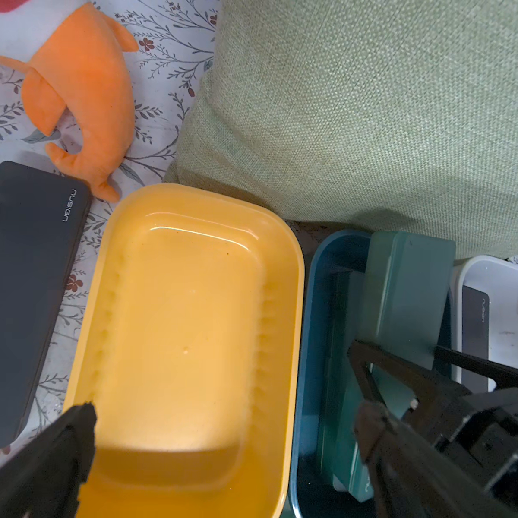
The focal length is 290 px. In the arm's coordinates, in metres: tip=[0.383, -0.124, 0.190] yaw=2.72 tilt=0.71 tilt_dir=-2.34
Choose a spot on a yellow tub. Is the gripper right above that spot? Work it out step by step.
Yellow tub: at (186, 360)
Where the gripper would land: (179, 354)
Offset right in the image ≈ 0.007 m
Offset up in the image ≈ -0.006 m
Image right, in the arm's axes = (cos(yaw), sin(yaw)) = (cos(2.72), sin(2.72)) = (-0.912, 0.409)
Image up, in the arm's axes = (-sin(yaw), cos(yaw)) = (-0.409, -0.912)
Move = offset right × image right + offset up × image up = 0.007 × (-0.912, 0.409) + (-0.006) × (-0.409, -0.912) = (-0.004, 0.008) m
Goal = tip + move = (0.383, -0.124) + (-0.004, 0.008) = (0.379, -0.116) m
Distance to move = √((-0.004)² + 0.008²) = 0.009 m
Lined up (within 0.02 m)? 0.009 < 0.02, so yes
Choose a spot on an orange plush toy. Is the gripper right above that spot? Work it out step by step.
Orange plush toy: at (57, 40)
Where the gripper would land: (179, 354)
Offset right in the image ≈ -0.103 m
Offset up in the image ≈ 0.221 m
Image right, in the arm's axes = (cos(yaw), sin(yaw)) = (cos(2.72), sin(2.72)) = (-0.912, 0.409)
Image up, in the arm's axes = (-sin(yaw), cos(yaw)) = (-0.409, -0.912)
Move = offset right × image right + offset up × image up = -0.103 × (-0.912, 0.409) + 0.221 × (-0.409, -0.912) = (0.004, -0.244) m
Goal = tip + move = (0.383, -0.124) + (0.004, -0.244) = (0.387, -0.368) m
Distance to move = √(0.004² + (-0.244)²) = 0.244 m
Lined up (within 0.02 m)? 0.244 ≥ 0.02, so no
